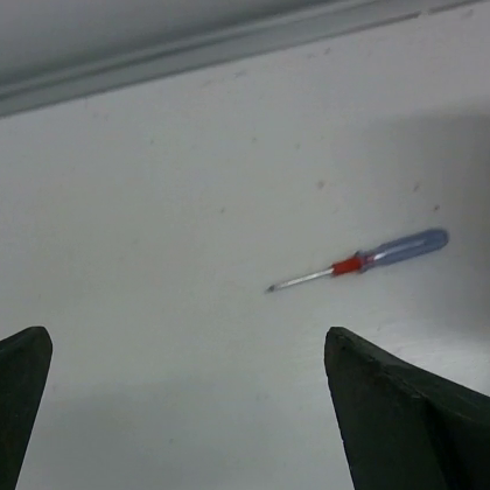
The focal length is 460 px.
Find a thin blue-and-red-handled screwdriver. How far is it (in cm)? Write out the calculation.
Pixel: (400, 250)
Endpoints: (269, 291), (448, 234)
Span in the image = sqrt((448 - 269)**2 + (291 - 234)**2) = 188 px
Real span ~ 16.4 cm
Depth = focal length * real span / span in the image = 460 * 16.4 / 188 = 40.1 cm
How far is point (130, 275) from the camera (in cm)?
45.0
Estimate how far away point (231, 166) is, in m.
0.457
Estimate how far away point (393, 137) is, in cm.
43.7
